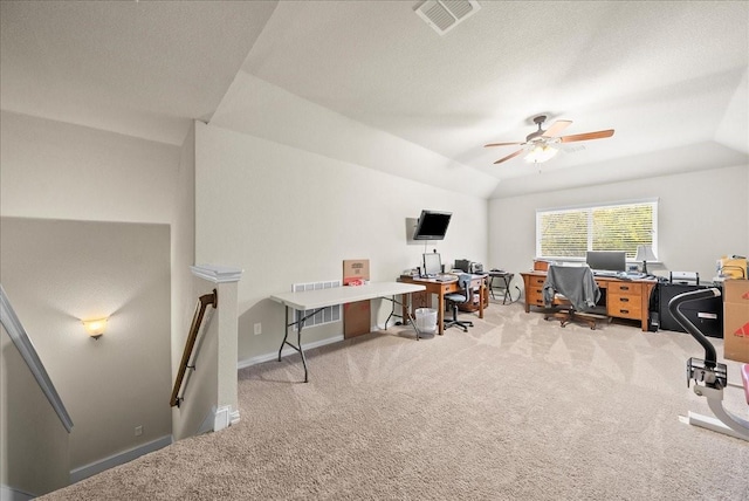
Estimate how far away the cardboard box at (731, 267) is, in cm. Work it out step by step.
Edges: (718, 267), (748, 267)
Real size ≈ 38.2 cm
Apparent size = 748 − 718 = 30 px
Focal length ≈ 290 px
Depth = focal length × real size ÷ apparent size = 290 × 38.2 ÷ 30 = 369.3 cm
